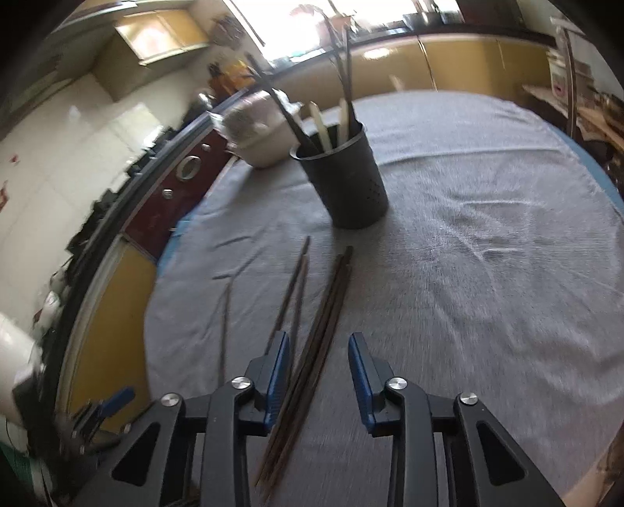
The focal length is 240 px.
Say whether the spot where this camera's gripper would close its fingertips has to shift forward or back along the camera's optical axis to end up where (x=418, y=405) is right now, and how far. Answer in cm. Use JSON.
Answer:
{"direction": "back", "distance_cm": 6.6}

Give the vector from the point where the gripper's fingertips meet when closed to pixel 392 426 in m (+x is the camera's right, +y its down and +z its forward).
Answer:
(0.024, 0.012, -0.066)

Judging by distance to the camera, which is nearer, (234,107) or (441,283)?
(441,283)

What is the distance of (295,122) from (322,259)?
0.16 meters

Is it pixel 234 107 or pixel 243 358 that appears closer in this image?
pixel 243 358

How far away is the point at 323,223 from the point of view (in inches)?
11.74

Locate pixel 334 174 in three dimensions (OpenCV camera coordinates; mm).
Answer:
(17, -94, 211)

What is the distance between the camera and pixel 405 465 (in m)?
0.04

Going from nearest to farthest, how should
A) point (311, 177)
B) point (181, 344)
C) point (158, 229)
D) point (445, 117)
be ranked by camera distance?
point (311, 177)
point (181, 344)
point (445, 117)
point (158, 229)

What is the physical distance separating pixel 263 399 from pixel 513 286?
0.21 m

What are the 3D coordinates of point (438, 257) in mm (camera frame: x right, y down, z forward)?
(114, -16, 204)

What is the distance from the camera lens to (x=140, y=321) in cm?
42.9

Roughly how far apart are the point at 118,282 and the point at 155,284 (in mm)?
96

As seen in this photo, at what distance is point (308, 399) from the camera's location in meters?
0.18

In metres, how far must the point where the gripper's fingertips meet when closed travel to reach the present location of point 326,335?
0.08

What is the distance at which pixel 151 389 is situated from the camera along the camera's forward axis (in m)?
0.28

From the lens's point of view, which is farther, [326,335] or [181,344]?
[181,344]

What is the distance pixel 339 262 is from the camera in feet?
0.82

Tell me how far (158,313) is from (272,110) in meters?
0.45

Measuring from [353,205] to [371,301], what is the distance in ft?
0.33

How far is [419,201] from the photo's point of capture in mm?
251

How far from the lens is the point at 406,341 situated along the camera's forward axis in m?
0.18

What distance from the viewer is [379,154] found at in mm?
337

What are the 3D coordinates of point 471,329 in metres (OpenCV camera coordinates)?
(0.123, 0.043, 0.158)

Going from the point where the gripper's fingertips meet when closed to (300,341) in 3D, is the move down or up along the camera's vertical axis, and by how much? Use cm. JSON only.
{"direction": "down", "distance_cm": 2.6}

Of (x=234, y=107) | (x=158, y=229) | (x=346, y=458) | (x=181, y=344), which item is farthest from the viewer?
(x=158, y=229)

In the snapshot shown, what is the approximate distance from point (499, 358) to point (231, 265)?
1.117 ft
